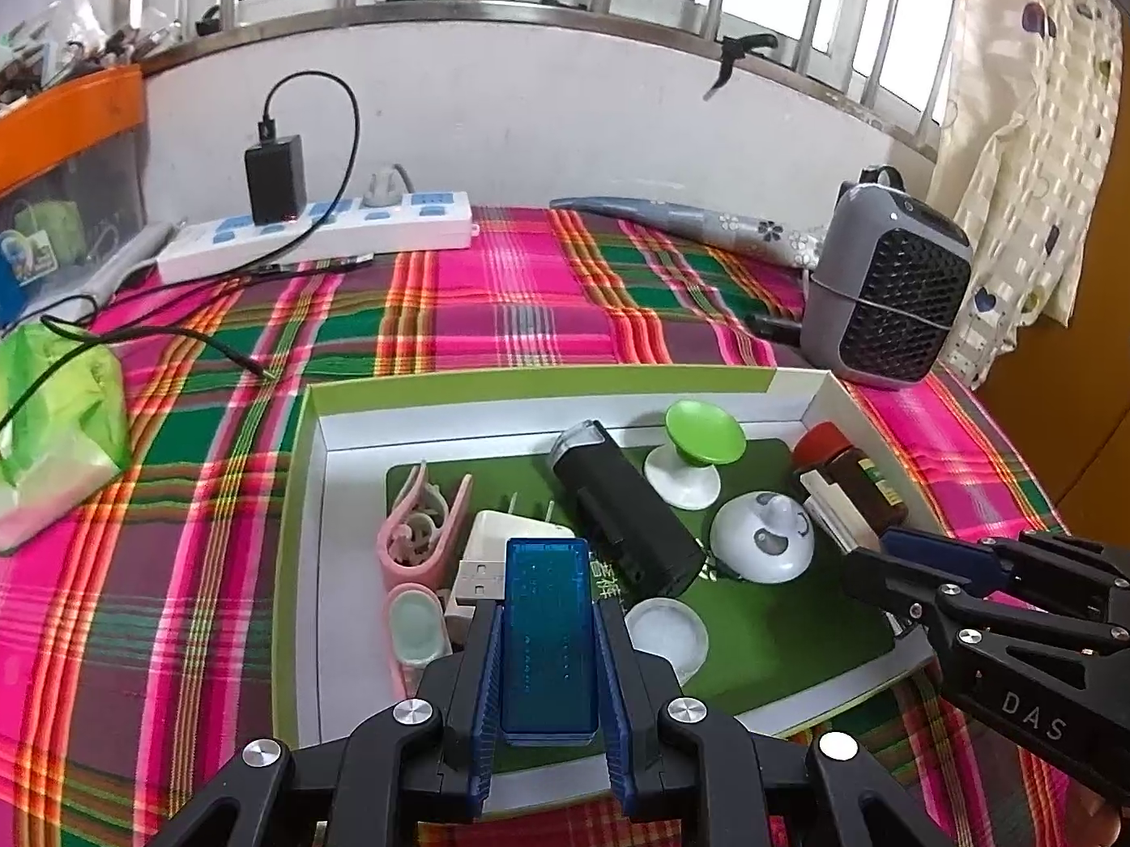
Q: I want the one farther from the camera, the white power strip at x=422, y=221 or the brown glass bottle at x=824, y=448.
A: the white power strip
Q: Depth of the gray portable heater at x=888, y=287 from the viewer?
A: about 0.221 m
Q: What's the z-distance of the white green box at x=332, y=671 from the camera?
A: about 0.134 m
